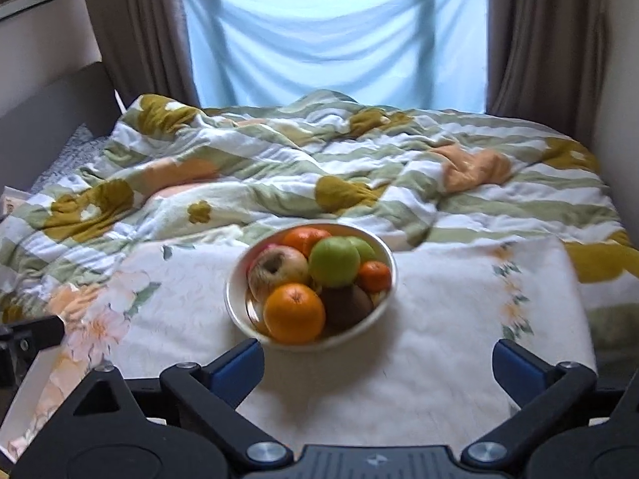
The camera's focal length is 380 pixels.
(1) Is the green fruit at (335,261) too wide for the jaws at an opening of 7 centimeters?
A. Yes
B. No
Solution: B
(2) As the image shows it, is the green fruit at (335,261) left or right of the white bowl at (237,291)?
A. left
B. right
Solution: B
